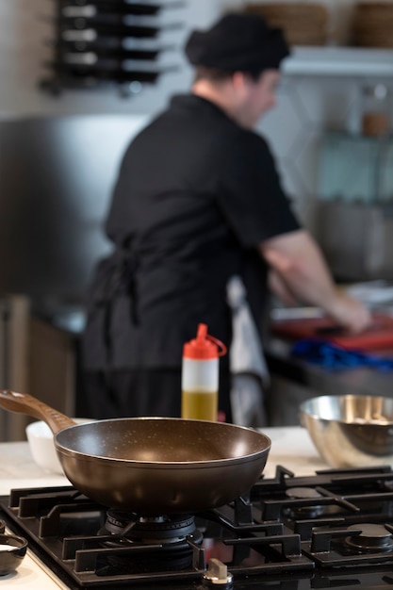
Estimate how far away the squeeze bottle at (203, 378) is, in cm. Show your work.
Opposite edges: (206, 326), (198, 420)
True span: about 12.8 cm
Span in the image = sqrt((206 - 198)^2 + (420 - 326)^2) = 94 px
Focal length: about 1560 px
Depth = focal length * true span / span in the image = 1560 * 12.8 / 94 = 212.4 cm
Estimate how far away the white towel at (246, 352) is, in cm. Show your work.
Opposite edges: (239, 277), (245, 426)
True span: about 36.6 cm
Span in the image = sqrt((245 - 239)^2 + (426 - 277)^2) = 149 px
Depth = focal length * true span / span in the image = 1560 * 36.6 / 149 = 383.2 cm
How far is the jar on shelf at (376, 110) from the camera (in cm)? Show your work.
Opposite edges: (376, 84), (376, 137)
True span: about 18.0 cm
Span in the image = 137 - 84 = 53 px
Depth = focal length * true span / span in the image = 1560 * 18.0 / 53 = 529.8 cm
